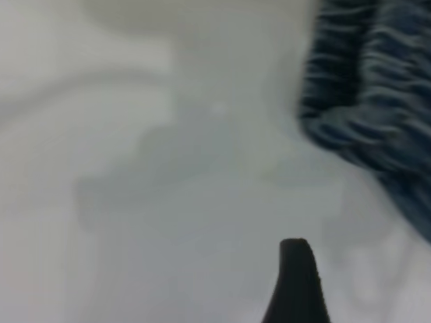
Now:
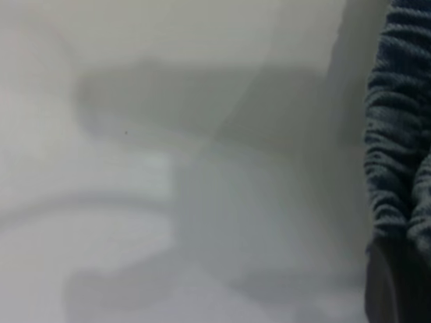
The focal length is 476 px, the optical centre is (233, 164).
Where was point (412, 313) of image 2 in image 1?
on the gripper
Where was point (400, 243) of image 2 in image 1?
on the gripper
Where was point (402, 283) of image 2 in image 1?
on the gripper
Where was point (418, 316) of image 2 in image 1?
on the gripper
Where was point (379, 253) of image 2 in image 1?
on the gripper
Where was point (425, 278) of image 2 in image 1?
on the gripper
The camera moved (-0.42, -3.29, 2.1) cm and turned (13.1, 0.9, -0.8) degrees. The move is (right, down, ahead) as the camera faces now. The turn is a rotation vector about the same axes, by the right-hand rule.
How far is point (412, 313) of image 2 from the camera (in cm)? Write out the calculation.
Match in image 1: it moves with the camera, so can't triangulate
Depth ~ 9.1 cm
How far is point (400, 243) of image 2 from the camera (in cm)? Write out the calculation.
Match in image 1: it moves with the camera, so can't triangulate
Depth ~ 12.1 cm
